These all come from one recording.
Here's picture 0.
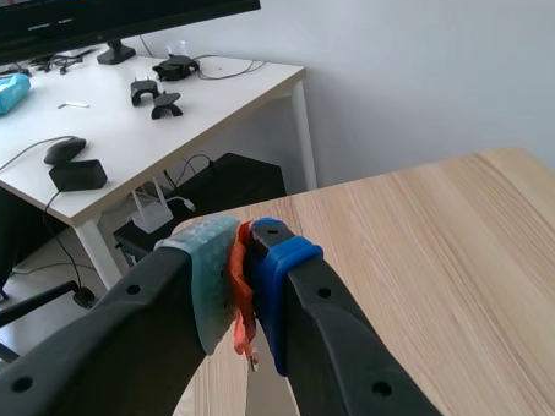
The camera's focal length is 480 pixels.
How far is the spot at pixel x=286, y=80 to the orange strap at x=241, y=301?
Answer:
108.9 cm.
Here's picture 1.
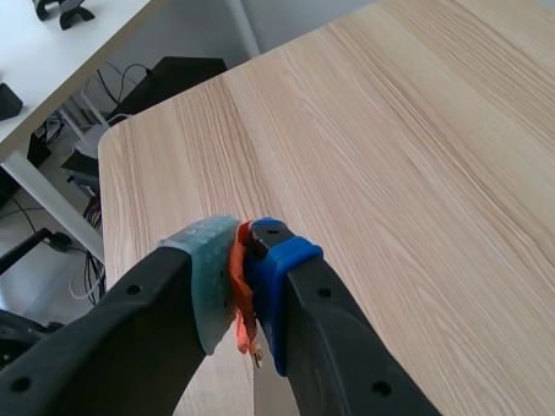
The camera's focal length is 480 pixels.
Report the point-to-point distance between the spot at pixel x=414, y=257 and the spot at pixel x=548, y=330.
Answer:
11.8 cm.
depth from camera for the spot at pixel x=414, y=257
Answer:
41.5 cm.
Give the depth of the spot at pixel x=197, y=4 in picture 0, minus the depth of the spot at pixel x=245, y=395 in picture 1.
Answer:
64.9 cm.
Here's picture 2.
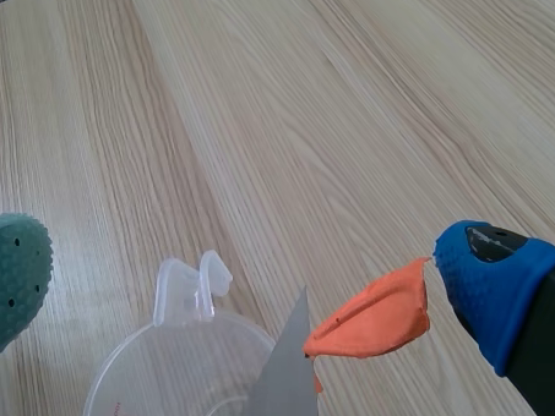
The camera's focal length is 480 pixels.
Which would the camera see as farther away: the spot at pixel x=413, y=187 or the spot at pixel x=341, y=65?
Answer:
The spot at pixel x=341, y=65.
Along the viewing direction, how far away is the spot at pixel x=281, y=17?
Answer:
47.2 cm.
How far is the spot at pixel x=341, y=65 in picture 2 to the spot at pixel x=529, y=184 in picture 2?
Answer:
18.8 cm.
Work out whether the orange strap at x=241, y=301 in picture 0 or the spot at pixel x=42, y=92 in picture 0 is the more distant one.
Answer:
The spot at pixel x=42, y=92 in picture 0.
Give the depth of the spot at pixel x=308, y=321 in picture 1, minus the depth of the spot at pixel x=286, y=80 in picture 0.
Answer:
-107.2 cm.
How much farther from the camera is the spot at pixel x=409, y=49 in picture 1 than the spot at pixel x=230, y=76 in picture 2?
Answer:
15.4 cm.
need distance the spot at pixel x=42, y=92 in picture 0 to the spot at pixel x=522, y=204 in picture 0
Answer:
132.9 cm.
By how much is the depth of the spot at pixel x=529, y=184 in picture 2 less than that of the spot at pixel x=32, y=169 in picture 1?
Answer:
50.0 cm.
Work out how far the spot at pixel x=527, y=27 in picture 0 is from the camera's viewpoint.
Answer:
81.2 cm.
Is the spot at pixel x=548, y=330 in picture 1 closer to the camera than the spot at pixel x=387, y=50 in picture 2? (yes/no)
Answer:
Yes.
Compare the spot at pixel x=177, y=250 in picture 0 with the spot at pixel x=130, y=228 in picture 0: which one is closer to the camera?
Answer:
The spot at pixel x=177, y=250 in picture 0.
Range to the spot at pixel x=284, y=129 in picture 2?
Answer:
39.6 cm.
